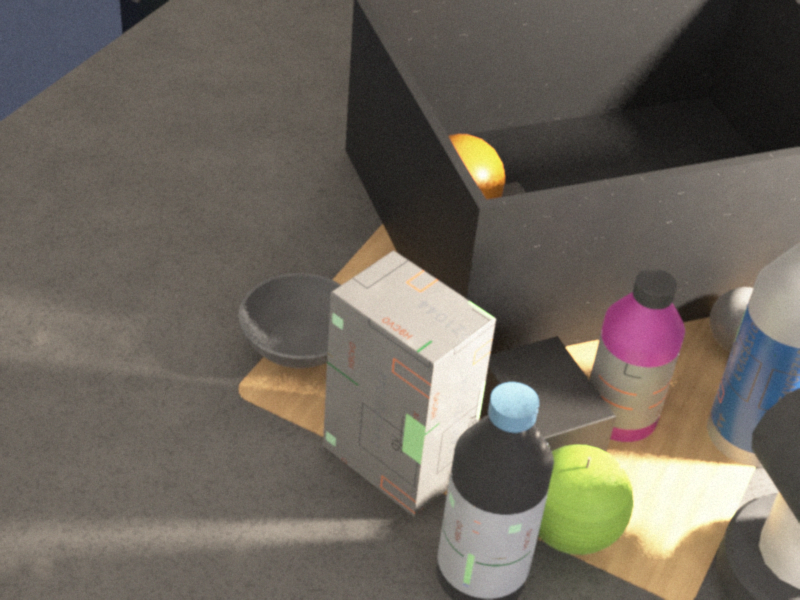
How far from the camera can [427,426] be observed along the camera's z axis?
3.043 ft

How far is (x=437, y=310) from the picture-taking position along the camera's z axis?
3.021ft

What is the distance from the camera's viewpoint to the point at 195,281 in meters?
1.161

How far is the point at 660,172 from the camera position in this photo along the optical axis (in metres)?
1.037

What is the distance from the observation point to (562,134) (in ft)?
4.414

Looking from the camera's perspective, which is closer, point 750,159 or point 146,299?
point 750,159

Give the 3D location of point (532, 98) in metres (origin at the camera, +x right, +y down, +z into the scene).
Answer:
(0.129, -0.197, 1.331)

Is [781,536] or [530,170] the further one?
[530,170]

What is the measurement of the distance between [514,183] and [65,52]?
1822 mm

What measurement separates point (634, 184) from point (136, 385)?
0.416 meters

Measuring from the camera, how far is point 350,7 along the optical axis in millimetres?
1494

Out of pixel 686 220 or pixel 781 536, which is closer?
pixel 781 536

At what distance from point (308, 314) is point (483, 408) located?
0.173m

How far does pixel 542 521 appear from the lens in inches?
37.38

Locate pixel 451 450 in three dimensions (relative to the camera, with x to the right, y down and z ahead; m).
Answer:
(0.037, 0.109, 0.982)

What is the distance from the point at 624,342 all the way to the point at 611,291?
113 mm

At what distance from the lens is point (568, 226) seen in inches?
40.73
